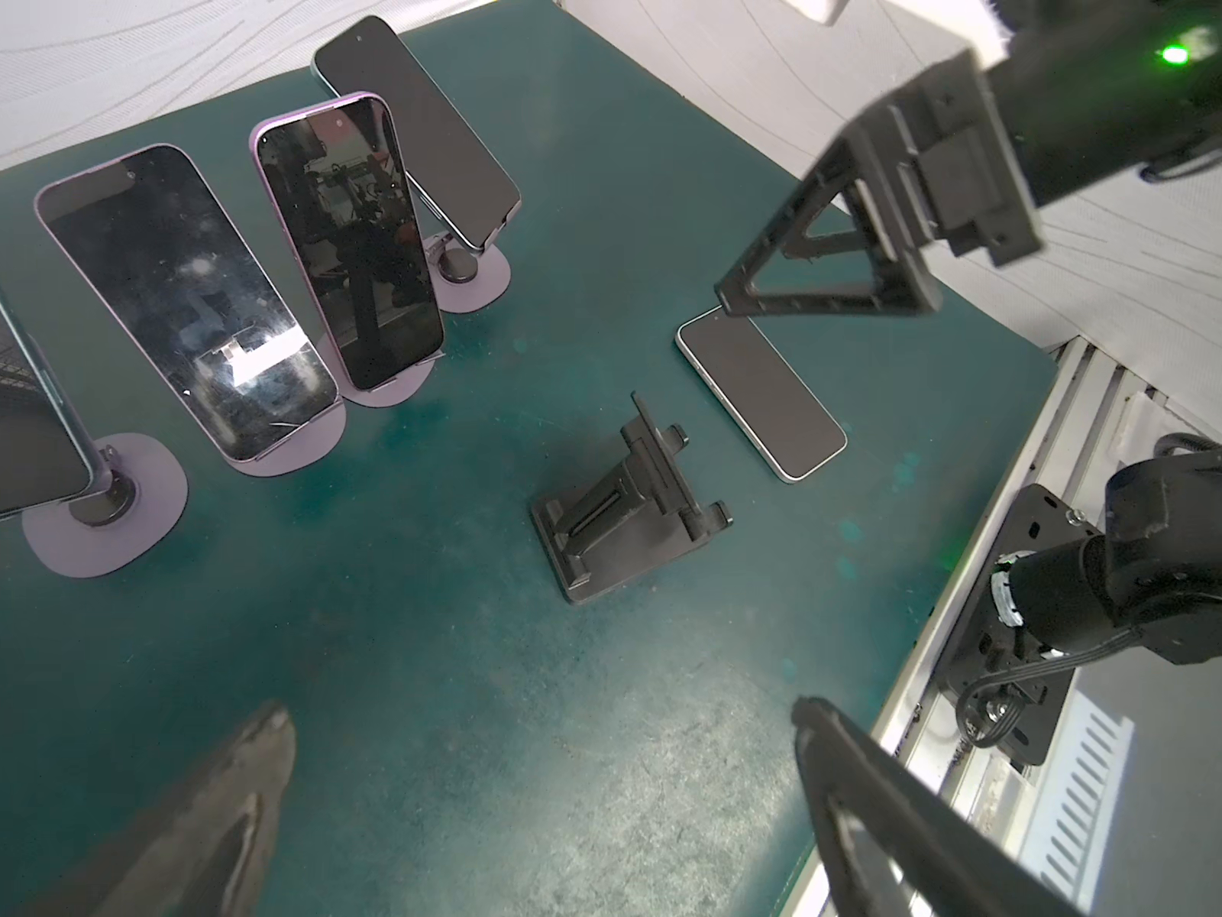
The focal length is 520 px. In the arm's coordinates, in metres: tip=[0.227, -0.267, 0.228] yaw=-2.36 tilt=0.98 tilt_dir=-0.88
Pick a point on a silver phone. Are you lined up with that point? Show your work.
Silver phone: pixel (777, 412)
Where the gripper would land if lowered vertically: (481, 744)
Gap right in the picture ≈ 0.223 m
Gap up in the picture ≈ 0.215 m
Picture right, in the arm's axes = (cos(yaw), sin(yaw)) = (cos(-2.36), sin(-2.36)) = (-0.710, -0.704)
Picture up, in the arm's axes = (-sin(yaw), cos(yaw)) = (0.704, -0.710)
Move = gap right × picture right + gap up × picture up = 0.223 × (-0.710, -0.704) + 0.215 × (0.704, -0.710) = (-0.007, -0.310) m
Target = tip + move = (0.227, -0.267) + (-0.007, -0.310) = (0.220, -0.577) m
Length of the move = √((-0.007)² + (-0.310)²) = 0.310 m
Lined up (within 0.02 m)? 0.310 ≥ 0.02, so no
